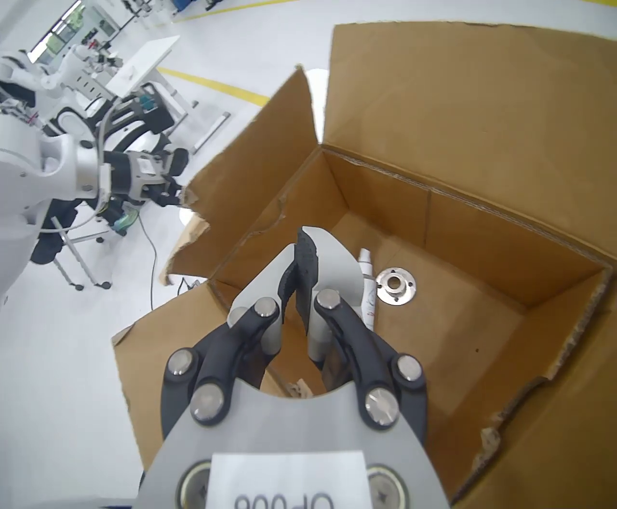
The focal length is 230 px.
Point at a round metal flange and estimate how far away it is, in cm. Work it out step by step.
Position in the image: (396, 286)
Edges: (394, 267), (397, 305)
Size in the image = sqrt((397 - 394)^2 + (305 - 267)^2) = 38 px
Physical size ≈ 5.6 cm
Distance = focal length * physical size / size in the image = 230 * 5.6 / 38 = 33.9 cm
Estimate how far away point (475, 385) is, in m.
0.254
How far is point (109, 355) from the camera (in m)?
1.455
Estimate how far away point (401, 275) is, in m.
0.336
